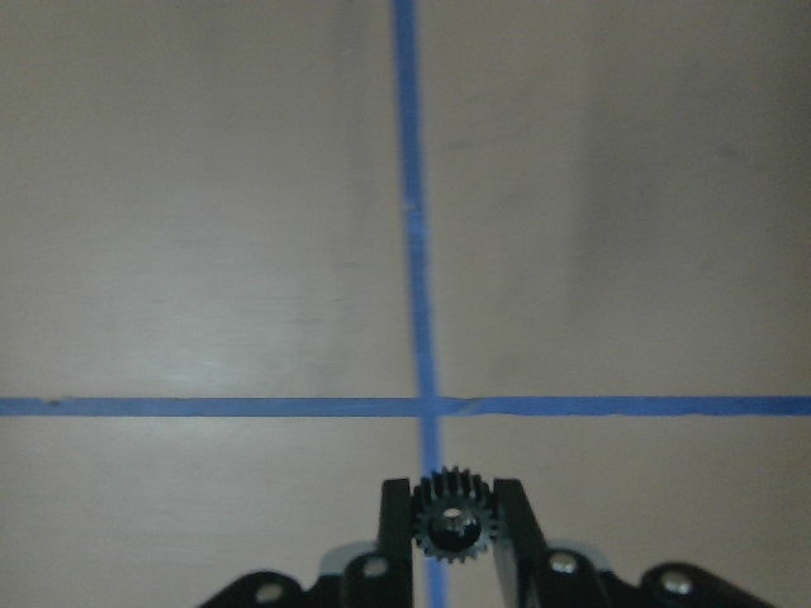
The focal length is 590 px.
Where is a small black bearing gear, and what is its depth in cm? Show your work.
Location: (451, 503)
Opposite edges: (451, 468), (457, 559)
Span in the image = √((457 − 451)² + (559 − 468)²) = 91 px
True span ≈ 2.1 cm
Depth = focal length × true span / span in the image = 590 × 2.1 / 91 = 13.6 cm
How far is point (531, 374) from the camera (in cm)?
26.3
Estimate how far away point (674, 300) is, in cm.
24.9
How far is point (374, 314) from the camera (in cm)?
25.9
